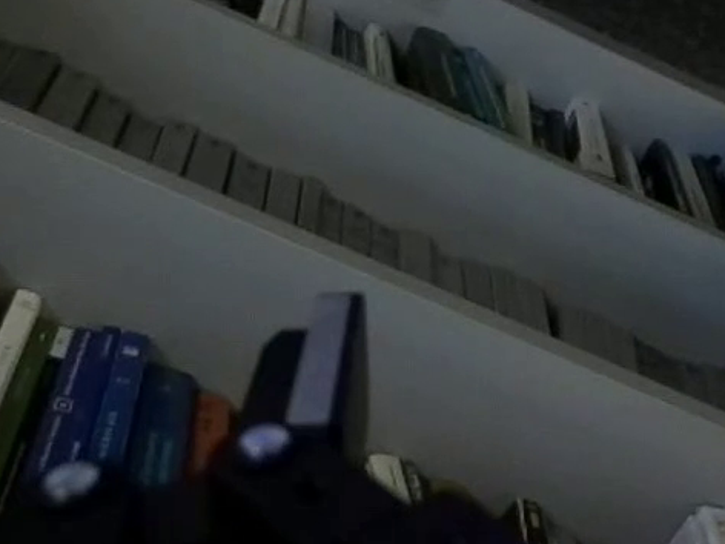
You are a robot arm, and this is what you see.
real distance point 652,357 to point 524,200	8.2 in
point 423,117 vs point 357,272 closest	point 357,272
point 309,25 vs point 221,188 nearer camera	point 221,188
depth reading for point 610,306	41.8 in
